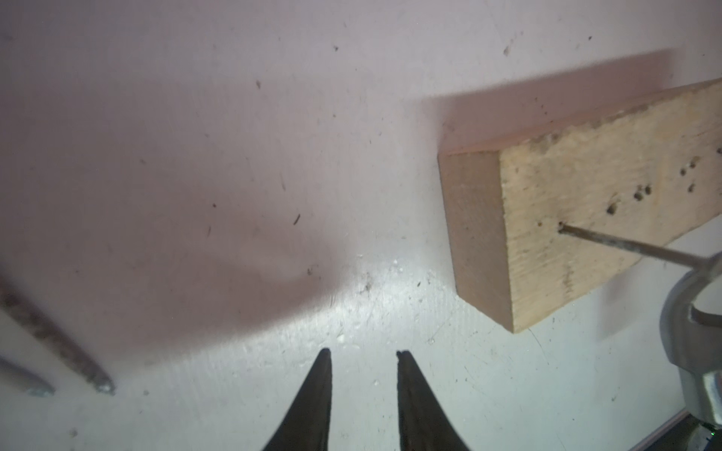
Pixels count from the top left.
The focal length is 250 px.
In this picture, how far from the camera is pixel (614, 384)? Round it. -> 23 centimeters
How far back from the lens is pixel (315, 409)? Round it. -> 7 centimeters
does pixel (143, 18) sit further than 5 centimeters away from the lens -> Yep
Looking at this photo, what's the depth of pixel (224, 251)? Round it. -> 10 centimeters
